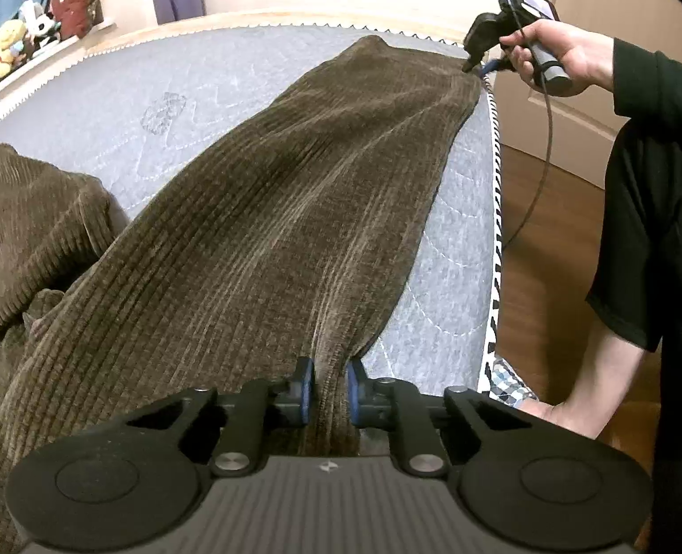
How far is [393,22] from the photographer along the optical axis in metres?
0.62

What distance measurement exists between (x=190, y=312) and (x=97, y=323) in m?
0.06

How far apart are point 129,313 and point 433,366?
0.643 feet

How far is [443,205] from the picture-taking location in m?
0.28

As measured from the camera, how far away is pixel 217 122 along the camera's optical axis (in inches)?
13.92

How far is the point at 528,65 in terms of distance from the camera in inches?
12.24

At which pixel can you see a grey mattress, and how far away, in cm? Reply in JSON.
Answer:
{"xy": [206, 77], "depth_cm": 46.1}

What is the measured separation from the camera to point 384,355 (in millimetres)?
199

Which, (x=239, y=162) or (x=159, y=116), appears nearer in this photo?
(x=239, y=162)

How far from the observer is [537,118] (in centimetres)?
93.4

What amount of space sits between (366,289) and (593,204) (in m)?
1.31

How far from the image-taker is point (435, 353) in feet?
0.66

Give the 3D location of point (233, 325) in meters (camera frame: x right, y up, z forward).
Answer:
(-0.066, -0.030, 0.194)

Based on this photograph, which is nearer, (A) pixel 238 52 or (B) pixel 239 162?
(B) pixel 239 162

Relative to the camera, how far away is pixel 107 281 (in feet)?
0.56

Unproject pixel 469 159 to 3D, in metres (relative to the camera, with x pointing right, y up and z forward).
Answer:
(0.143, 0.131, 0.330)

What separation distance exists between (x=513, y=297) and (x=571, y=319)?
19.9cm

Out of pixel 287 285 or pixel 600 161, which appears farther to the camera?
pixel 600 161
